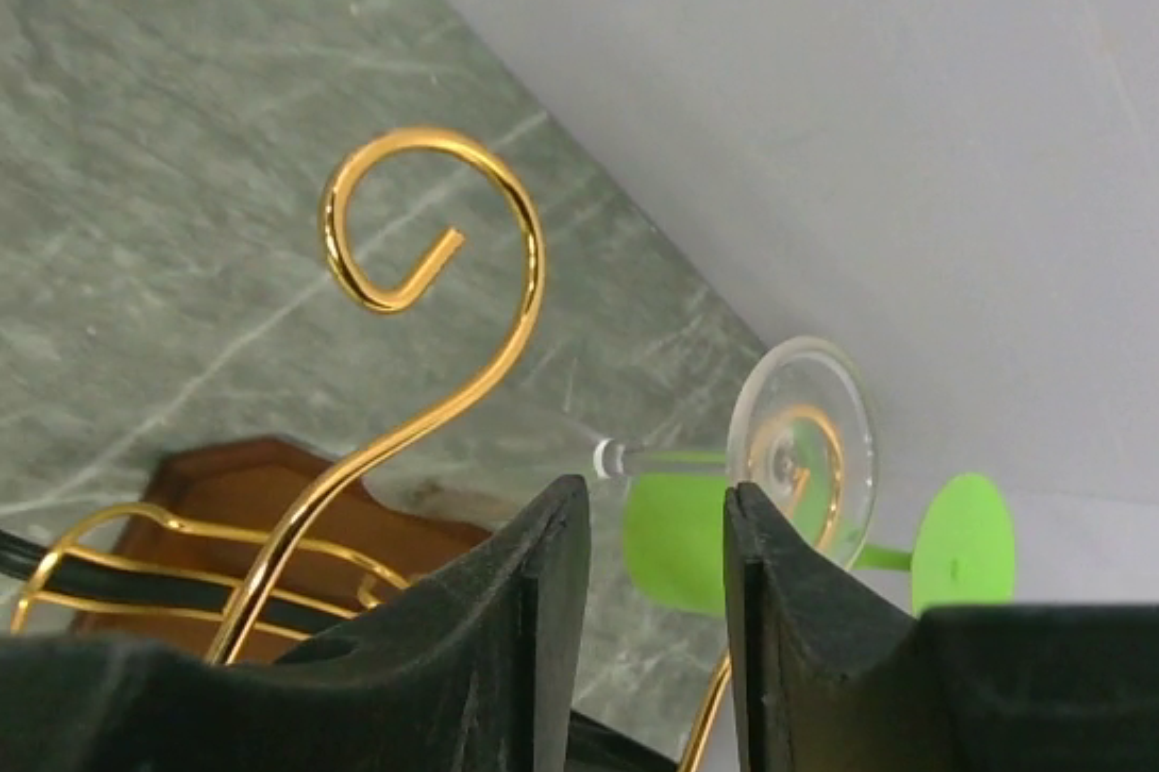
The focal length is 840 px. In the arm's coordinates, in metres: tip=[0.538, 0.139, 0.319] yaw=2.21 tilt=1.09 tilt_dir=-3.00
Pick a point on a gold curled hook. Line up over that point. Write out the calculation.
Gold curled hook: pixel (411, 139)
Spot straight below the gripper: (226, 434)
Gap right in the picture: about -0.032 m, after correcting for the viewing angle (in raw pixels, the point is right of the landing spot)
Gap up in the picture: about 0.064 m
Picture right, in the arm's axes = (cos(yaw), sin(yaw)) = (cos(2.21), sin(2.21)) = (-0.597, 0.803)
Picture up, in the arm's axes = (-sin(yaw), cos(yaw)) = (-0.803, -0.597)
Move = gap right * picture right + gap up * picture up = -0.032 * (-0.597, 0.803) + 0.064 * (-0.803, -0.597) = (-0.032, -0.064) m
New position = tip + move = (0.538, 0.139) + (-0.032, -0.064) = (0.506, 0.075) m
Distance to move = sqrt((-0.032)^2 + (-0.064)^2) = 0.072 m
Already lined up (within 0.02 m)? 0.072 >= 0.02, so no
